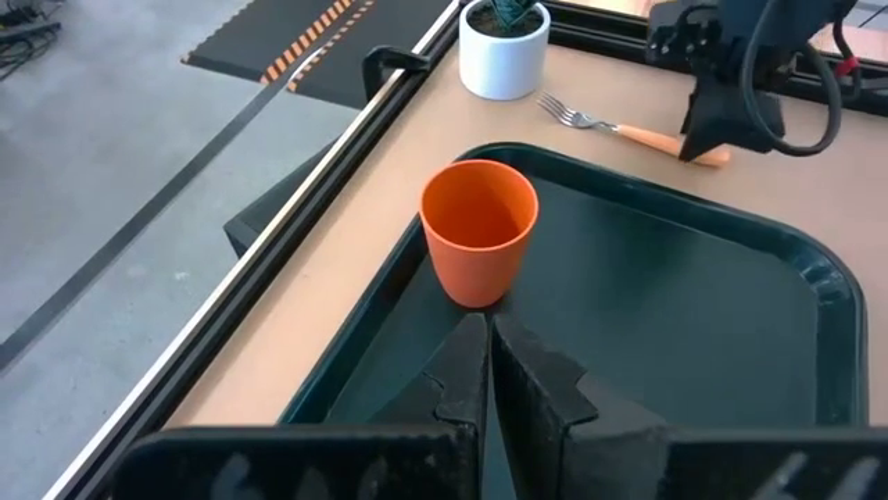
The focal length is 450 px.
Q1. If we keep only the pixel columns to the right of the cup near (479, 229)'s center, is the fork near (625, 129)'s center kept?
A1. Yes.

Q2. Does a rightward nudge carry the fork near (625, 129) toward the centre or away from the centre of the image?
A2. Away from the centre.

